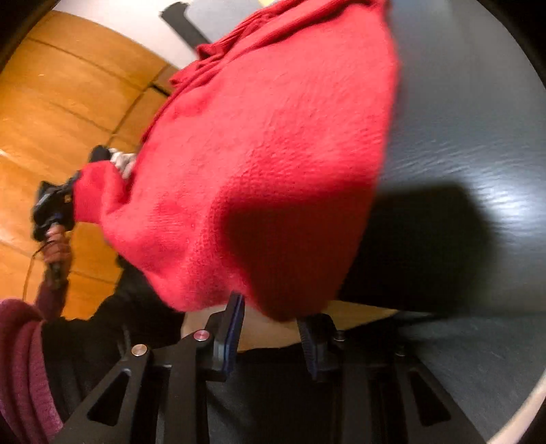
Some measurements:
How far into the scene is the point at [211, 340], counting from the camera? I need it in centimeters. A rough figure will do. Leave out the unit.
7
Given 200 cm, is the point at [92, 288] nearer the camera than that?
yes
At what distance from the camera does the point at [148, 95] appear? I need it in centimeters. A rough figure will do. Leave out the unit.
97
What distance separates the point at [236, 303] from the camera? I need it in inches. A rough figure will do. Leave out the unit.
4
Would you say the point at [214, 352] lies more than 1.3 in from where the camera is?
yes
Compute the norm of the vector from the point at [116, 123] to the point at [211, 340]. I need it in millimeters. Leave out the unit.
1361
